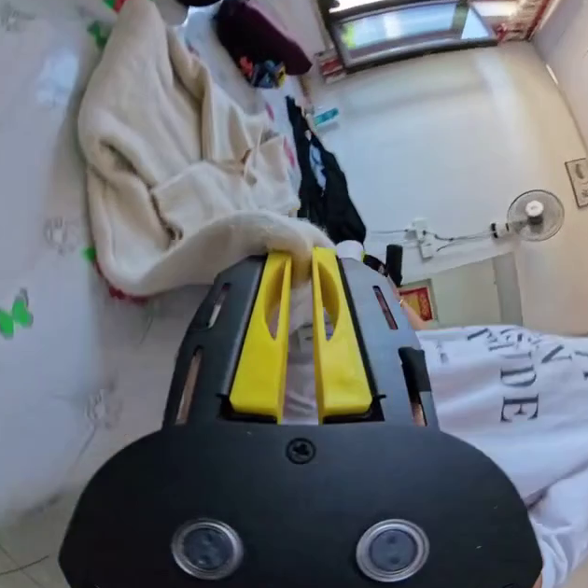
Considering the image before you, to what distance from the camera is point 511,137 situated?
5.023 feet

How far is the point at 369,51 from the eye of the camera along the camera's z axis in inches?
65.47

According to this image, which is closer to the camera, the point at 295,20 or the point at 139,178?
the point at 139,178

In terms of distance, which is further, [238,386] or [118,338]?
[118,338]

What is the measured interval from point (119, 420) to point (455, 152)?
2540 mm

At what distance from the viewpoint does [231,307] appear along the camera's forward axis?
3.52 inches

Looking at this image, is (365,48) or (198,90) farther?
(365,48)

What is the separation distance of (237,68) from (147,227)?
0.698 metres

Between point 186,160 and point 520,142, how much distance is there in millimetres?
2699

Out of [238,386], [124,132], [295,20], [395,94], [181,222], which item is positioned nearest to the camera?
[238,386]

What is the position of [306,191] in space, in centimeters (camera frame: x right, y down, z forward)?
(5.1, -42.6, 104.3)

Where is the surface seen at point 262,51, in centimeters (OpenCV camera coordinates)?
(-10.8, -72.1, 57.1)

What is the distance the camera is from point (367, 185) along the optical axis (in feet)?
6.780

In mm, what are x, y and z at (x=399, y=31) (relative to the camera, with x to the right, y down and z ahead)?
(976, -2383, 1489)

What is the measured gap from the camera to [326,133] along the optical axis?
6.756 feet

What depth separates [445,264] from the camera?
2.020 metres

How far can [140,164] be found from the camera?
0.234 metres

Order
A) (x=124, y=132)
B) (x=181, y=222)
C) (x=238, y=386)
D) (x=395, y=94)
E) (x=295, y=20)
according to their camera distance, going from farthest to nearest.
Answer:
(x=395, y=94)
(x=295, y=20)
(x=181, y=222)
(x=124, y=132)
(x=238, y=386)

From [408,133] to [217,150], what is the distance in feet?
7.123

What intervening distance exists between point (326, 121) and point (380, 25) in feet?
3.684

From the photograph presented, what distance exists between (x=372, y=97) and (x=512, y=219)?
65.15 inches

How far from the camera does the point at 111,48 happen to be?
0.520ft

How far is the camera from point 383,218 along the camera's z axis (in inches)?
82.05
